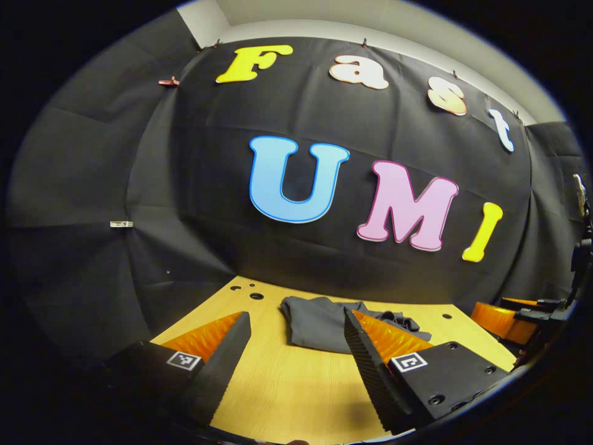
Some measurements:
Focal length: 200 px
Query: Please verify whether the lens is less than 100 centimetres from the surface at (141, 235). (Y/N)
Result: Y.
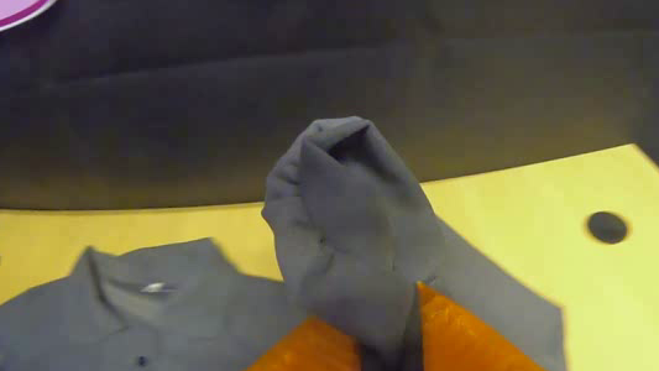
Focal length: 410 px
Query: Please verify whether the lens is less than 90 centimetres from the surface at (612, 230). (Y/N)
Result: Y.
